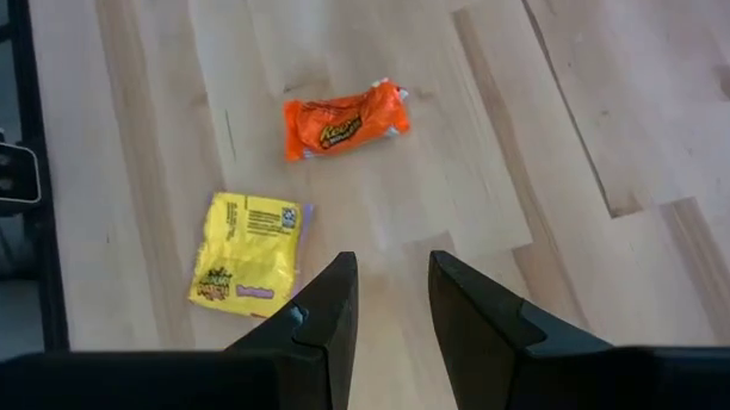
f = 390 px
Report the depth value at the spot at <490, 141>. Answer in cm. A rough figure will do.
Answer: 24 cm.
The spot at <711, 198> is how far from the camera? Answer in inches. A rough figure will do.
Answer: The depth is 8 in.
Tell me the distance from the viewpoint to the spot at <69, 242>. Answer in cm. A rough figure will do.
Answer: That's 28 cm.
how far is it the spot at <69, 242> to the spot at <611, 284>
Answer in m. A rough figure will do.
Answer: I get 0.36 m.
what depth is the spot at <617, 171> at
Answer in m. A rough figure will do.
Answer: 0.22 m.
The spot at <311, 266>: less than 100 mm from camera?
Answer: No.
